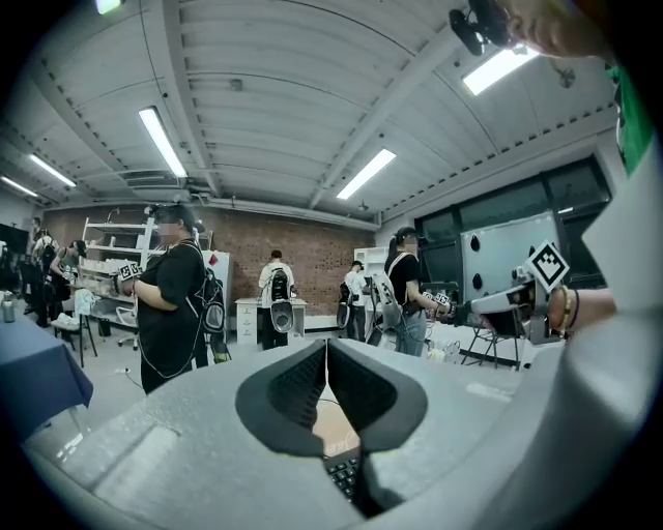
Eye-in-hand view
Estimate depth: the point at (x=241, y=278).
Approximately 2.90 m

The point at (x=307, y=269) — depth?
Approximately 3.44 m

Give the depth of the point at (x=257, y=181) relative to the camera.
Approximately 2.60 m

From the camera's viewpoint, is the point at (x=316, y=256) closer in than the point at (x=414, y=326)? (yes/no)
No

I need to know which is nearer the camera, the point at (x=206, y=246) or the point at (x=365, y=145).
The point at (x=365, y=145)

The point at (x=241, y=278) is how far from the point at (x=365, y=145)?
Approximately 3.12 m

